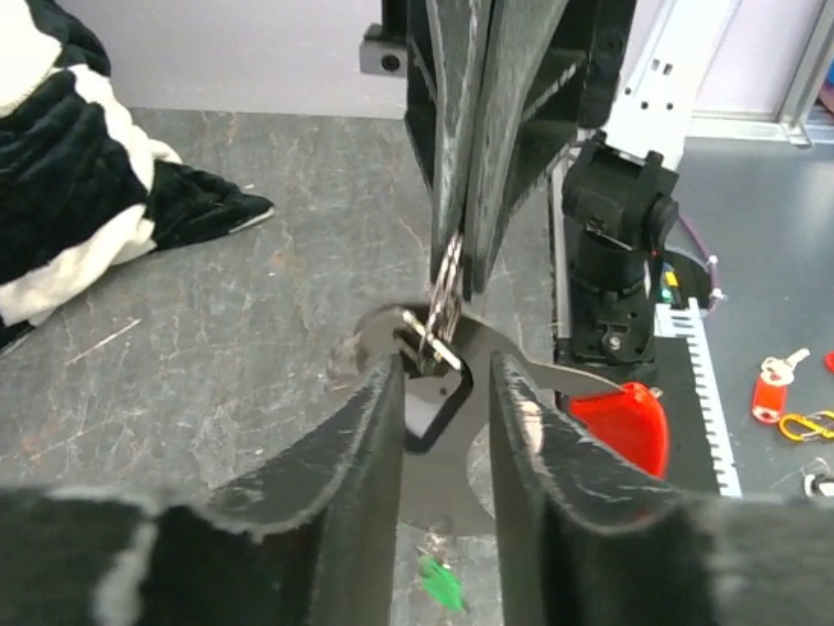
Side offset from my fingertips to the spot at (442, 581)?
Left: 0.4 centimetres
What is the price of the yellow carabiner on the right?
The price of the yellow carabiner cannot be determined from the photo.
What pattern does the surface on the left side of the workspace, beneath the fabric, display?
Grey, stone-like with veins
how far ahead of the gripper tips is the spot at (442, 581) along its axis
3.9 centimetres
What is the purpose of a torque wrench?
A torque wrench is used to tighten a fastener to a specified torque.
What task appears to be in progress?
Handling a small item with grippers
